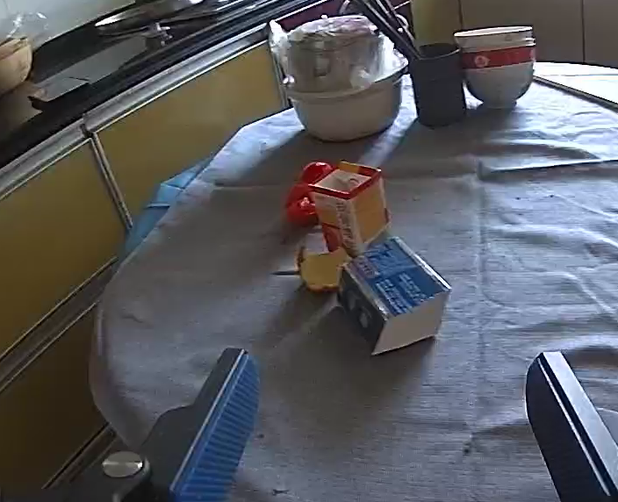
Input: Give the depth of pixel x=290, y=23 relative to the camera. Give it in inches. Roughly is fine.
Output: Approximately 40 in
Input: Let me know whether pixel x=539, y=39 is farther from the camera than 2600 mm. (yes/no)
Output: No
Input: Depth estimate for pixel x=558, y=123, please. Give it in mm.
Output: Approximately 652 mm
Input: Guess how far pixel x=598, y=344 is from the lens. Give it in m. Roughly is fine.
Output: Approximately 0.36 m
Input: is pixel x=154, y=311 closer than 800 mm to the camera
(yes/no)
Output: Yes
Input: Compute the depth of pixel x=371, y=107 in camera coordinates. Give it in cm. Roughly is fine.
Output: Approximately 71 cm
